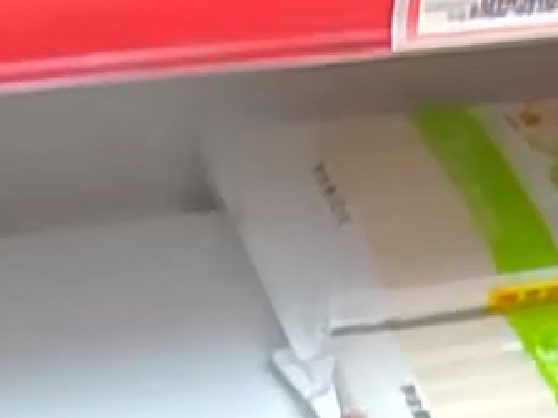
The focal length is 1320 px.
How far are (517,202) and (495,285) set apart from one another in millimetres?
45

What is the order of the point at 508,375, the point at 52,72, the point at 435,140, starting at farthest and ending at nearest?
the point at 435,140, the point at 508,375, the point at 52,72

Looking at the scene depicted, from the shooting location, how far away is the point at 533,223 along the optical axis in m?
0.556

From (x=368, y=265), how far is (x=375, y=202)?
0.033 meters

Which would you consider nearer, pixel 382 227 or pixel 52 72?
pixel 52 72

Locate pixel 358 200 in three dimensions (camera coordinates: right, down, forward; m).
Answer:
(0.034, -0.003, 0.556)

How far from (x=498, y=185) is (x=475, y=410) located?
4.44 inches

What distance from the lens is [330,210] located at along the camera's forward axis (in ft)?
1.815

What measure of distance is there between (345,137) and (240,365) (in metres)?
0.112

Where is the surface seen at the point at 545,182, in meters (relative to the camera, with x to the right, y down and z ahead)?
(0.116, -0.012, 0.572)

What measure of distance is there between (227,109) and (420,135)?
0.286 ft

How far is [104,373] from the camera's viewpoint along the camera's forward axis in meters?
0.551

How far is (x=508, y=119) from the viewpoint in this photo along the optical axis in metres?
0.612

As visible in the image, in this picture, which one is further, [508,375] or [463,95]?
[463,95]

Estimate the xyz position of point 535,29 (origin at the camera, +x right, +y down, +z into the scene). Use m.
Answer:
(0.048, -0.034, 0.250)

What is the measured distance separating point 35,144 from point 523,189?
0.220m

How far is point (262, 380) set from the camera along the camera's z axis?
1.771ft

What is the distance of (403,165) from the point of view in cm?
57.3

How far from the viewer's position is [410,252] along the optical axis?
540 millimetres

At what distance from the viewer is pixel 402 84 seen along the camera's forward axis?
614 mm

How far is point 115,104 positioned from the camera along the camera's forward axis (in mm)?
606

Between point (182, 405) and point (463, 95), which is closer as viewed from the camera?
point (182, 405)

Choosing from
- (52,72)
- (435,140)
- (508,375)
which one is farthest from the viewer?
(435,140)
